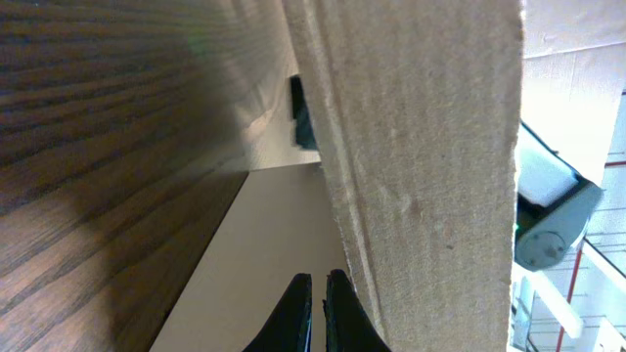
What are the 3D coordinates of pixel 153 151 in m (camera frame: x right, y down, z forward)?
(-0.082, -0.013, 0.160)

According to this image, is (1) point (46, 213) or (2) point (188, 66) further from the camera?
(2) point (188, 66)

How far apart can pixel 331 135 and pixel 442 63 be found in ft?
0.10

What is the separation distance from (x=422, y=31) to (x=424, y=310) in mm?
83

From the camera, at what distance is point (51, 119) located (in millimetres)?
108

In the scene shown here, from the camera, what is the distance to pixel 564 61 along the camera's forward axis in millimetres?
799

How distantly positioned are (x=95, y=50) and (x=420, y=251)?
14.8 cm

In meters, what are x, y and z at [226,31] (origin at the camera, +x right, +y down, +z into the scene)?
(-0.079, -0.128, 0.280)

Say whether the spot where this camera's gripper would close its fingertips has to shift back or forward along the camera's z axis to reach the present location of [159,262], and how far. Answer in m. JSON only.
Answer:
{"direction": "forward", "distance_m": 0.060}

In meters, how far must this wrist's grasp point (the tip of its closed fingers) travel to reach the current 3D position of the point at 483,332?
0.06

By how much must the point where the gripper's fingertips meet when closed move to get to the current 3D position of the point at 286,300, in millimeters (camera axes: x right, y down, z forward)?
(-6, -5, -21)

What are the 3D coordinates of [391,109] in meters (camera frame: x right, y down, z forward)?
(0.018, -0.016, 0.075)

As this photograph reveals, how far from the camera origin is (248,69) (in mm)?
330

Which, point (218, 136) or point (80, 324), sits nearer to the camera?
point (80, 324)

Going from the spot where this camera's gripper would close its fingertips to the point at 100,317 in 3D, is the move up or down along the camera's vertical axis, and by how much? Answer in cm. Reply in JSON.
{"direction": "down", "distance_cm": 1.9}

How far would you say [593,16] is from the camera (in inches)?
29.67

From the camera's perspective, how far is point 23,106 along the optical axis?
0.10 meters

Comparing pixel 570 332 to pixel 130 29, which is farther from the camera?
pixel 570 332

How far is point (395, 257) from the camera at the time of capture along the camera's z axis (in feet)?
0.31

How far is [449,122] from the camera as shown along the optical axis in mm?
76

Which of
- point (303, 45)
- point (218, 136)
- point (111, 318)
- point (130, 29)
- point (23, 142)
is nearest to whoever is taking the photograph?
point (303, 45)

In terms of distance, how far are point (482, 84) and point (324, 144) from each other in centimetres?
3.9

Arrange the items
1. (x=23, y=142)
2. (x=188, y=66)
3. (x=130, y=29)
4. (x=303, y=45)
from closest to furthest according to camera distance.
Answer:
(x=303, y=45), (x=23, y=142), (x=130, y=29), (x=188, y=66)

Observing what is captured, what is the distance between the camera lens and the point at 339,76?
0.07 m

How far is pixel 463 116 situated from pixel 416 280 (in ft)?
0.17

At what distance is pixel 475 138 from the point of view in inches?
3.03

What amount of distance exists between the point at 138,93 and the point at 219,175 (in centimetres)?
8.9
